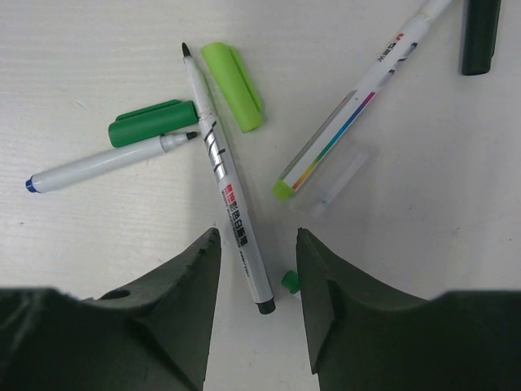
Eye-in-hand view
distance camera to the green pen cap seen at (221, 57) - 14 centimetres
